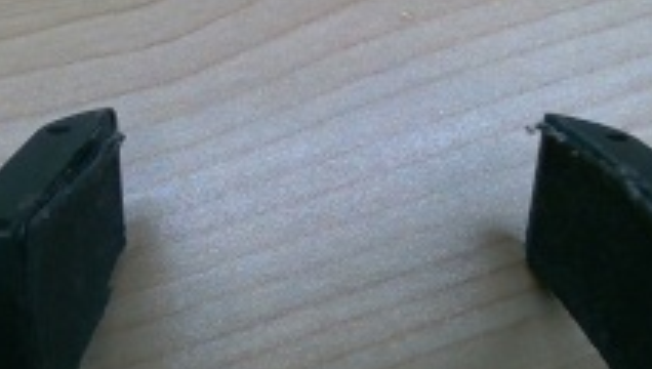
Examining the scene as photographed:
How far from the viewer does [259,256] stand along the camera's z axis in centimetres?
10.6

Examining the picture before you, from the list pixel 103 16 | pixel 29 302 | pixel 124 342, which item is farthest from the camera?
pixel 103 16

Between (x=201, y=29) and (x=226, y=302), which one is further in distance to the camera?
(x=201, y=29)

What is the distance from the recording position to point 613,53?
0.13m

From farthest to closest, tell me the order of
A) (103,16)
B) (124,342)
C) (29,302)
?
1. (103,16)
2. (124,342)
3. (29,302)

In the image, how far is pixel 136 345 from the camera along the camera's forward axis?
9.9cm

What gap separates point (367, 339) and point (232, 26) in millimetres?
62

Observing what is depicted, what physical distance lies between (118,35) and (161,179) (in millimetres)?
32

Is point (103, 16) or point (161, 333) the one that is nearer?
point (161, 333)

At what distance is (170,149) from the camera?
0.370ft

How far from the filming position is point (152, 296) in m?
0.10

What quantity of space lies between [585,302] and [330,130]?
5.0cm

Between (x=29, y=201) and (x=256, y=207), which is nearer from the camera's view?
(x=29, y=201)

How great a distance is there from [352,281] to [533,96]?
49 millimetres

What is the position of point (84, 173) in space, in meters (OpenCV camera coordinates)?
(-0.028, -0.001, 0.075)

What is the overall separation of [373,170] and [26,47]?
0.223 ft

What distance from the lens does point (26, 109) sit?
113 mm

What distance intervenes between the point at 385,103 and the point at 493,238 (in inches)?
1.16

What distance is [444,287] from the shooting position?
107 millimetres

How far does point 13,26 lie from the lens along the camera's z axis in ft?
0.40

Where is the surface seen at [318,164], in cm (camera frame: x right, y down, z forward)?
(-0.2, -0.4, 11.4)

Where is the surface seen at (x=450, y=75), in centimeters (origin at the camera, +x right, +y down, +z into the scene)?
(2.3, -2.0, 12.4)

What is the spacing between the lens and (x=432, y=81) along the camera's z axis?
123 millimetres
